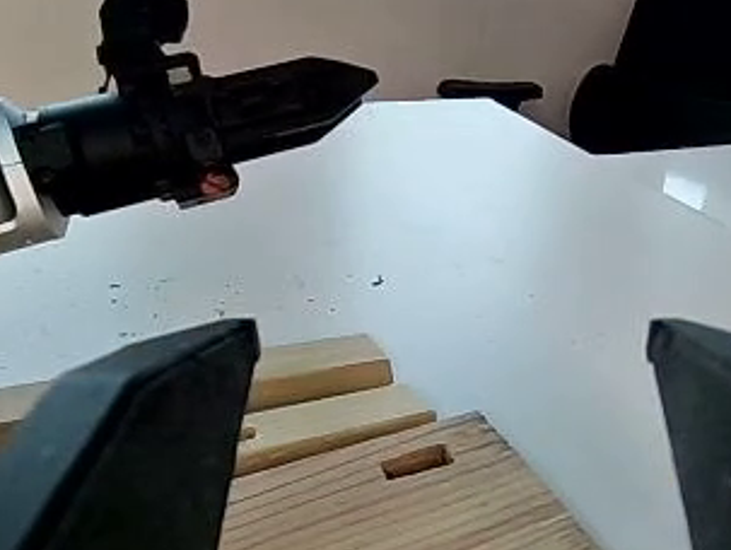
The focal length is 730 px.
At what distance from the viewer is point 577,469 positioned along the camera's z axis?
0.385 metres

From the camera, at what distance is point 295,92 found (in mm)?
338

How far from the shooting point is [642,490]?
1.211 feet

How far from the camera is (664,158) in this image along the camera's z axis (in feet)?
2.789

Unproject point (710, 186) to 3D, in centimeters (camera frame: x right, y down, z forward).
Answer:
(38.3, -9.9, 77.3)

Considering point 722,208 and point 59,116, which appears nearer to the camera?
point 59,116

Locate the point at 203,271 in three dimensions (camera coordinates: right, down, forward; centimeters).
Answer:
(-11.8, -0.2, 57.1)

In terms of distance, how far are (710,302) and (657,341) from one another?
500 millimetres

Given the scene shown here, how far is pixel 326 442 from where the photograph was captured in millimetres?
376

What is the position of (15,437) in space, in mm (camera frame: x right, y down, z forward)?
(-32, 15, 73)

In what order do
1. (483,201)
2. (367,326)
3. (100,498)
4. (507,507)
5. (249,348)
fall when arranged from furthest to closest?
(483,201), (367,326), (507,507), (249,348), (100,498)

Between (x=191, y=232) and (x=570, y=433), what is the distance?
1.184 feet

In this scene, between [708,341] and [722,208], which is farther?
[722,208]

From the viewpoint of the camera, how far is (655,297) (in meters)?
0.550

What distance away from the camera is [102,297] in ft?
1.760

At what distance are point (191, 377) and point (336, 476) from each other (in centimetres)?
27.4

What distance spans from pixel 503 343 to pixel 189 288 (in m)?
0.228

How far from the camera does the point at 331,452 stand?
0.376 meters

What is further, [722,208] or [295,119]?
[722,208]

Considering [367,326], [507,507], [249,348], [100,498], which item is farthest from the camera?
[367,326]

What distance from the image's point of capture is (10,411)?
394 millimetres

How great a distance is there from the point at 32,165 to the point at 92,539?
289 millimetres

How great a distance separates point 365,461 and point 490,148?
57.4cm
